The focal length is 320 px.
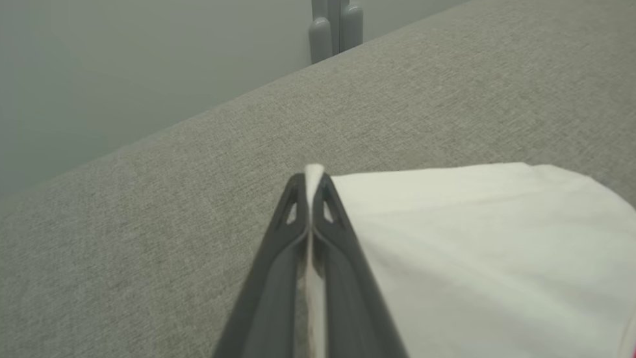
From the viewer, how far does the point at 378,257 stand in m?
0.136

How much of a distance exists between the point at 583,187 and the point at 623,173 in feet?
0.075

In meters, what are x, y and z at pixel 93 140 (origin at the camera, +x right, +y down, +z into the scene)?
(-0.331, -0.057, 0.437)

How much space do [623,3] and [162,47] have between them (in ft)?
1.613

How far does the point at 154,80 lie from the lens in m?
0.427

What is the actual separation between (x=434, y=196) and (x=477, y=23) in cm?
19.0

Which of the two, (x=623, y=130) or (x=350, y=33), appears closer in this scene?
(x=623, y=130)

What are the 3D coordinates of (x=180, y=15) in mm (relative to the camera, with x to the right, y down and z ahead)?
(-178, -212, 387)

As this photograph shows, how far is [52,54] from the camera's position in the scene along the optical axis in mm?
341

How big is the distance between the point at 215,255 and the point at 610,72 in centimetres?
26.4

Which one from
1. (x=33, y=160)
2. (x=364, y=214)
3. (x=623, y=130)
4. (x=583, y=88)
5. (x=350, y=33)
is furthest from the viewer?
(x=350, y=33)

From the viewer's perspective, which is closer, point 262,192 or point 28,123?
point 262,192

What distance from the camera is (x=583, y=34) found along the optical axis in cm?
24.0

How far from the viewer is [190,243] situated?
0.148 metres

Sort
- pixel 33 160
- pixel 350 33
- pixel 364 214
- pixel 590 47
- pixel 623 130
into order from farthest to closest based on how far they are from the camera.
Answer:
pixel 350 33 → pixel 33 160 → pixel 590 47 → pixel 623 130 → pixel 364 214

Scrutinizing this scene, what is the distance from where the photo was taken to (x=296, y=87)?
0.225m

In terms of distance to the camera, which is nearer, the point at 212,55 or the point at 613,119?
the point at 613,119

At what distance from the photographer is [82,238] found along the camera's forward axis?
0.155 meters

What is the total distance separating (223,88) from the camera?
0.488 meters

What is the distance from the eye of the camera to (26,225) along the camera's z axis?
0.164 meters

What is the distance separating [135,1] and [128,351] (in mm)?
390

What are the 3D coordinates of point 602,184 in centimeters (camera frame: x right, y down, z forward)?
(13.3, 0.2, 15.3)

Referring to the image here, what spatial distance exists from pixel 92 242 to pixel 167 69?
1.130ft
